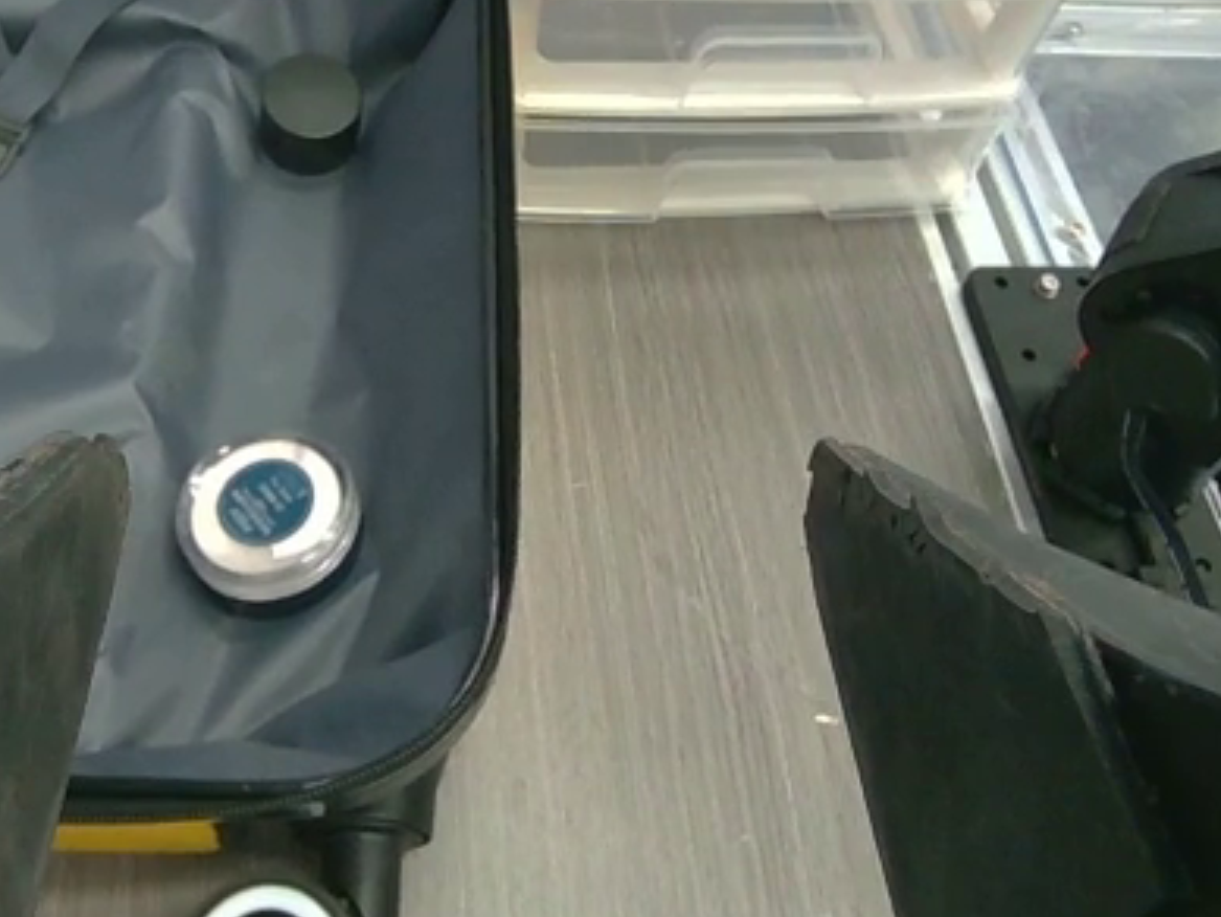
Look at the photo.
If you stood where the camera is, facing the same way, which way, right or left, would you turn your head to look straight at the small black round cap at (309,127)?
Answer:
left
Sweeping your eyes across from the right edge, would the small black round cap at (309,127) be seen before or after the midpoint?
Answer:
after
